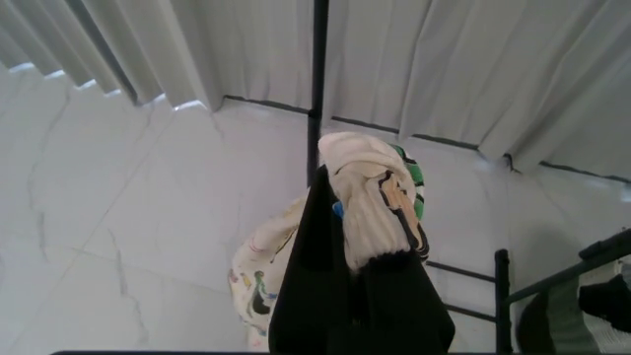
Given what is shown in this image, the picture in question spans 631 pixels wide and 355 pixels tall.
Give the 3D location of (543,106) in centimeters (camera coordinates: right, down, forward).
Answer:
(88.5, -27.7, 122.2)

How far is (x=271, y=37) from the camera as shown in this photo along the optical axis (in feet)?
4.407

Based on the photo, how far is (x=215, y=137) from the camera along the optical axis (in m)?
1.514

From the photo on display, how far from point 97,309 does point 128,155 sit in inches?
25.91

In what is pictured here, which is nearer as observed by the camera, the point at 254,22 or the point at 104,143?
the point at 254,22

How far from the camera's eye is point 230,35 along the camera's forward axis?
1.377m

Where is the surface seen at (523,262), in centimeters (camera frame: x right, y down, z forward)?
(81.3, 32.5, 123.4)

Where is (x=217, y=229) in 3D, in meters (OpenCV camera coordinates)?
(-0.378, 0.199, 1.270)

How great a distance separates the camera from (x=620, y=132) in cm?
123.7

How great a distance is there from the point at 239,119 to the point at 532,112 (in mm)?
1266

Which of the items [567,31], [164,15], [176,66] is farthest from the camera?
[176,66]

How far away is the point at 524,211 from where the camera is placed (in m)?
1.356

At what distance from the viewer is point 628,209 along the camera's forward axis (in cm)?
137.6

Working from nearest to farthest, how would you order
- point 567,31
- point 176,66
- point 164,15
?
point 567,31 → point 164,15 → point 176,66

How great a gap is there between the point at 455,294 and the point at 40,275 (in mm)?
1500

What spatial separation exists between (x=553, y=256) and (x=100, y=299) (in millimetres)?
1699

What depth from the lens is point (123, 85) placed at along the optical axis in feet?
4.948

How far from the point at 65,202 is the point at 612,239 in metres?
1.790

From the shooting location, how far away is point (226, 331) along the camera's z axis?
107.1 centimetres

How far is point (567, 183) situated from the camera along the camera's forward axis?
1.435 meters

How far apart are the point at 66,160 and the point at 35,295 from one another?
58.9 centimetres

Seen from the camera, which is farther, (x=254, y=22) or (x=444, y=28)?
(x=254, y=22)
